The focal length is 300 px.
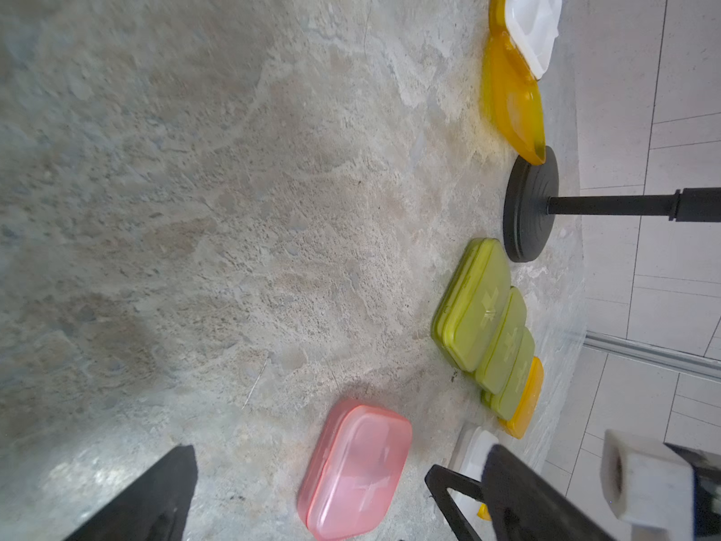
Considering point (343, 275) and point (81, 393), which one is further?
point (343, 275)

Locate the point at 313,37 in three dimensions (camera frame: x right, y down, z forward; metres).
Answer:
(-0.020, -0.092, 0.131)

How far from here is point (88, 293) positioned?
0.09 meters

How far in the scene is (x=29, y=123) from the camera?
74 millimetres

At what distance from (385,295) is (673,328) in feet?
2.54

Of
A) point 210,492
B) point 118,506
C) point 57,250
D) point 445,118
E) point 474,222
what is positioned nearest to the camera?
point 118,506

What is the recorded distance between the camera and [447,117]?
0.21 metres

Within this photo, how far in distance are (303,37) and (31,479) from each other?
0.565 ft

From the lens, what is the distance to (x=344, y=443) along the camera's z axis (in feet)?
0.56

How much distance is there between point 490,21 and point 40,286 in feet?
0.96

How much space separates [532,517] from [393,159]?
157 mm

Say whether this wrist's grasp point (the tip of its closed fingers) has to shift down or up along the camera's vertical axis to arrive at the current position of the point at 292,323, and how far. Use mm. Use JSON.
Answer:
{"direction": "up", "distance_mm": 30}

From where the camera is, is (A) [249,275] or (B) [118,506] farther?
(A) [249,275]

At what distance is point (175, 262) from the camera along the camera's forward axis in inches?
4.02

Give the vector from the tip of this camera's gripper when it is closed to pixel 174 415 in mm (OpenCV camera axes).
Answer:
(-64, -3, 15)

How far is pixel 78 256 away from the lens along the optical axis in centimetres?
8.3

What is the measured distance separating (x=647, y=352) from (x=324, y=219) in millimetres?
892

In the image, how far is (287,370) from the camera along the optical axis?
14.3cm

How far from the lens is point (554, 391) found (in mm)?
611

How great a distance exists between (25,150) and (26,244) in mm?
23

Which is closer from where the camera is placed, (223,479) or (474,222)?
(223,479)

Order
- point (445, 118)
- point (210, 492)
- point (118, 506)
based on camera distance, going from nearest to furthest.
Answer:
1. point (118, 506)
2. point (210, 492)
3. point (445, 118)

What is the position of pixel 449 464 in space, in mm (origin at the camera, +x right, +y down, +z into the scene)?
(87, 180, 299)

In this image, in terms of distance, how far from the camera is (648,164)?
1.516 feet

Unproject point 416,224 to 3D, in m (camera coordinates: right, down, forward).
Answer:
(0.036, -0.027, 0.203)

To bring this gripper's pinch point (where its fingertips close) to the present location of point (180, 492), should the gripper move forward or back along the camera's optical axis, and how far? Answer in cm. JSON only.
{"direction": "back", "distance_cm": 1.8}

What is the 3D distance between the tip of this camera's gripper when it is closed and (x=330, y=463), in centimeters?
8.6
